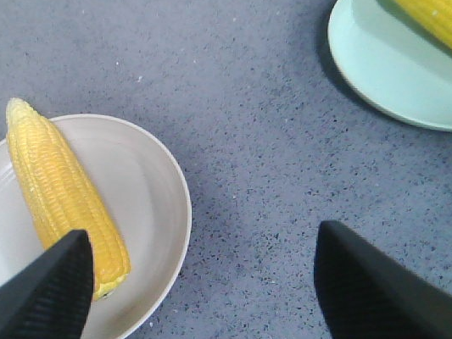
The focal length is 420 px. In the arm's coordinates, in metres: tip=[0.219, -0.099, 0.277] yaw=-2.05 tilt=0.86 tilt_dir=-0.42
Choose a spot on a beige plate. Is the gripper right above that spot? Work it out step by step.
Beige plate: at (154, 191)
Where the gripper would land: (215, 321)
Offset right in the image ≈ -0.050 m
Offset up in the image ≈ 0.098 m
Image right, in the arm's axes = (cos(yaw), sin(yaw)) = (cos(-2.05), sin(-2.05)) = (-0.461, -0.887)
Image up, in the arm's axes = (-sin(yaw), cos(yaw)) = (0.887, -0.461)
Move = offset right · image right + offset up · image up = -0.050 · (-0.461, -0.887) + 0.098 · (0.887, -0.461) = (0.110, -0.001) m
Target = tip + move = (0.219, -0.099) + (0.110, -0.001) = (0.329, -0.100) m
Distance to move = √(0.110² + (-0.001)²) = 0.110 m
Lined up (within 0.02 m)? 0.110 ≥ 0.02, so no
